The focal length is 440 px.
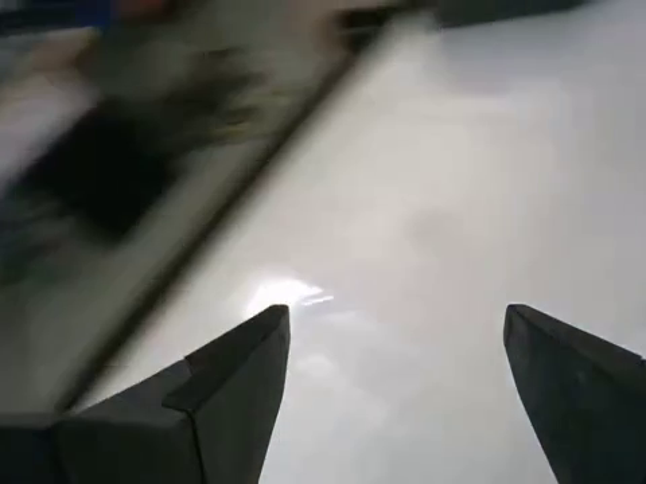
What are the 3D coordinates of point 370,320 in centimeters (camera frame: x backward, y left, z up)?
(-27.4, -3.1, -5.0)

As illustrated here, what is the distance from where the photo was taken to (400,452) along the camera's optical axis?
8.48 inches

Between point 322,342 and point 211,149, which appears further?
point 211,149

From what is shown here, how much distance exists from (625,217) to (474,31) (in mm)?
265

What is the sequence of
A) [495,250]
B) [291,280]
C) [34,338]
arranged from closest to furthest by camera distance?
[495,250], [291,280], [34,338]

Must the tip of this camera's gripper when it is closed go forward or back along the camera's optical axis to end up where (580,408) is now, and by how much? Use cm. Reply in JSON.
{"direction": "back", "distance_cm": 3.6}

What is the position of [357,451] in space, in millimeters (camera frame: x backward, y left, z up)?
(-229, -19, -111)

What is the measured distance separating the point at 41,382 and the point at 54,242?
100.0 cm

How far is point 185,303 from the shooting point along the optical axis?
1.311ft

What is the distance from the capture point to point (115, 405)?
0.06 meters

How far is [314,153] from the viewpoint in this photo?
1.414ft

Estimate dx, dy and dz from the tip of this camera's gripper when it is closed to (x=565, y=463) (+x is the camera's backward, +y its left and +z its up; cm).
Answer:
(3.1, -2.6, -2.1)

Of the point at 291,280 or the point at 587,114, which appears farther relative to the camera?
the point at 291,280

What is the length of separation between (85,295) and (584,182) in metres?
2.40

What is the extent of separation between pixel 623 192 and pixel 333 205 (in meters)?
0.21

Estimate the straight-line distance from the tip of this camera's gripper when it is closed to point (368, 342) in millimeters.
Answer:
163

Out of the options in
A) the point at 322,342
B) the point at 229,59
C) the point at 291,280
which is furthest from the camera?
the point at 229,59

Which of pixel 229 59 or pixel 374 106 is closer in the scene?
pixel 374 106

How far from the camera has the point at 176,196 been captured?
2347 millimetres

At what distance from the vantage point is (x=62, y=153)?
210.0 cm

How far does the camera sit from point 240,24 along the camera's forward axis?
9.128 feet

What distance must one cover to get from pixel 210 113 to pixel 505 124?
96.82 inches

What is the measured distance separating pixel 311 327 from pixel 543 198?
17.1cm

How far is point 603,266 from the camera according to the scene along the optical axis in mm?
211

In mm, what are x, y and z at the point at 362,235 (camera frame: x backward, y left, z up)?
(-323, -30, 4)

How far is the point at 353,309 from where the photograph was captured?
0.29 metres

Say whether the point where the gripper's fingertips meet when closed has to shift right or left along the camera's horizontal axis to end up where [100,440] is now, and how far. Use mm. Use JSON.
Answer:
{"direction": "left", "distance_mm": 40}
